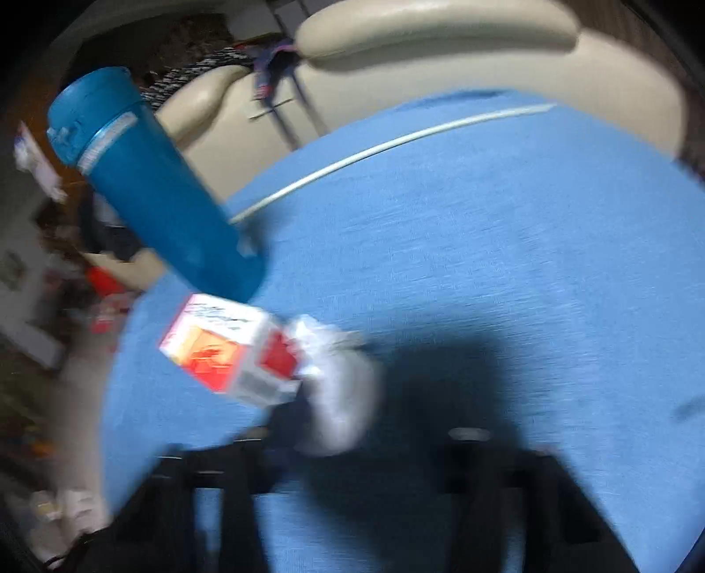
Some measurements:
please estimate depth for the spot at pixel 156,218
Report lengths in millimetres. It's about 123 mm away.
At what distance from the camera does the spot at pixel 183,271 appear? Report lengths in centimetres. I'd say 15.7 cm.
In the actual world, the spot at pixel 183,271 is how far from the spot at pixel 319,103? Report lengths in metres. I get 0.426 m.
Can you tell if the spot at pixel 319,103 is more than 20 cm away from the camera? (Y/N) Y.
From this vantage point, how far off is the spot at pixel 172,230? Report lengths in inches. The camera is 5.3 in from the spot at pixel 172,230.
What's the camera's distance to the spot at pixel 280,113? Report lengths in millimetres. It's roughly 412 mm from the lens.
